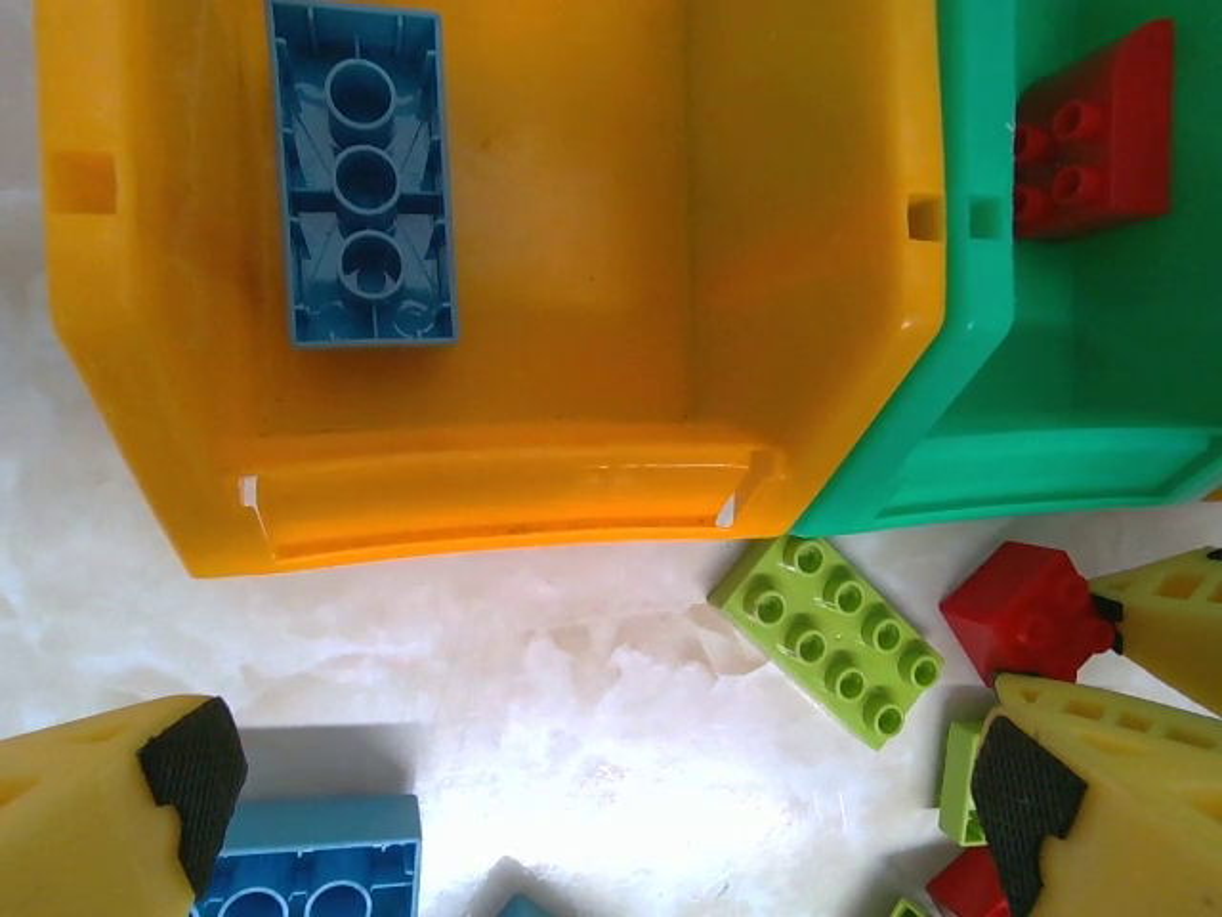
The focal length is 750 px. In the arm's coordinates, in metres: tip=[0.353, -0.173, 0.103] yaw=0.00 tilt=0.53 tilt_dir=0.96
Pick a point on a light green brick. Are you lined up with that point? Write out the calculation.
Light green brick: at (808, 610)
Spot straight below the gripper: (483, 599)
Error right in the picture: about 0.081 m
Error up in the picture: about -0.006 m
Picture right, in the arm's axes = (cos(yaw), sin(yaw)) = (cos(0.00), sin(0.00)) = (1.000, 0.000)
Picture up, in the arm's axes = (-sin(yaw), cos(yaw)) = (0.000, 1.000)
Move = error right * picture right + error up * picture up = 0.081 * (1.000, 0.000) + (-0.006) * (0.000, 1.000) = (0.081, -0.006) m
Target = tip + move = (0.353, -0.173) + (0.081, -0.006) = (0.434, -0.179) m
Distance to move = sqrt(0.081^2 + (-0.006)^2) = 0.081 m
Lined up (within 0.02 m)? 0.081 >= 0.02, so no
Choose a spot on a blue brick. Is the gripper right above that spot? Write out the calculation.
Blue brick: at (358, 71)
Spot straight below the gripper: (483, 599)
Error right in the picture: about -0.029 m
Error up in the picture: about 0.107 m
Picture right, in the arm's axes = (cos(yaw), sin(yaw)) = (cos(0.00), sin(0.00)) = (1.000, 0.000)
Picture up, in the arm's axes = (-sin(yaw), cos(yaw)) = (0.000, 1.000)
Move = error right * picture right + error up * picture up = -0.029 * (1.000, 0.000) + 0.107 * (0.000, 1.000) = (-0.029, 0.107) m
Target = tip + move = (0.353, -0.173) + (-0.029, 0.107) = (0.324, -0.066) m
Distance to move = sqrt((-0.029)^2 + 0.107^2) = 0.111 m
Lined up (within 0.02 m)? 0.111 >= 0.02, so no
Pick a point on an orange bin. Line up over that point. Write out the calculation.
Orange bin: at (697, 182)
Spot straight below the gripper: (483, 599)
Error right in the picture: about 0.049 m
Error up in the picture: about 0.099 m
Picture right, in the arm's axes = (cos(yaw), sin(yaw)) = (cos(0.00), sin(0.00)) = (1.000, 0.000)
Picture up, in the arm's axes = (-sin(yaw), cos(yaw)) = (0.000, 1.000)
Move = error right * picture right + error up * picture up = 0.049 * (1.000, 0.000) + 0.099 * (0.000, 1.000) = (0.049, 0.099) m
Target = tip + move = (0.353, -0.173) + (0.049, 0.099) = (0.402, -0.074) m
Distance to move = sqrt(0.049^2 + 0.099^2) = 0.110 m
Lined up before the move (within 0.02 m)? 0.110 >= 0.02, so no
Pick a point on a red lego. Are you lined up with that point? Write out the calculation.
Red lego: at (1093, 134)
Spot straight below the gripper: (483, 599)
Error right in the picture: about 0.145 m
Error up in the picture: about 0.114 m
Picture right, in the arm's axes = (cos(yaw), sin(yaw)) = (cos(0.00), sin(0.00)) = (1.000, 0.000)
Picture up, in the arm's axes = (-sin(yaw), cos(yaw)) = (0.000, 1.000)
Move = error right * picture right + error up * picture up = 0.145 * (1.000, 0.000) + 0.114 * (0.000, 1.000) = (0.145, 0.114) m
Target = tip + move = (0.353, -0.173) + (0.145, 0.114) = (0.498, -0.059) m
Distance to move = sqrt(0.145^2 + 0.114^2) = 0.184 m
Lined up (within 0.02 m)? 0.184 >= 0.02, so no
